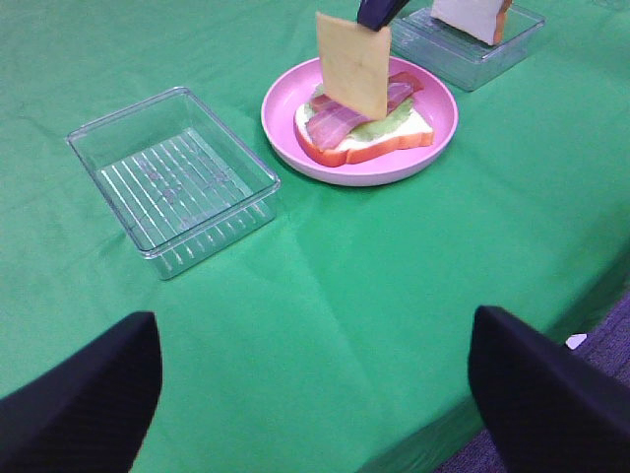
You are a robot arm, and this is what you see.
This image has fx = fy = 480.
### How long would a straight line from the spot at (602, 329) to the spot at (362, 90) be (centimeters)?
About 100.9 centimeters.

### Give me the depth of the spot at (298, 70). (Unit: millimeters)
About 578 millimeters.

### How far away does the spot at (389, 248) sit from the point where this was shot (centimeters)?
About 44.0 centimeters.

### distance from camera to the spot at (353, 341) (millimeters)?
About 383 millimeters.

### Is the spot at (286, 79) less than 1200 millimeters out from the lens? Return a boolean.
True

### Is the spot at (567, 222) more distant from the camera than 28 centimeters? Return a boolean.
True

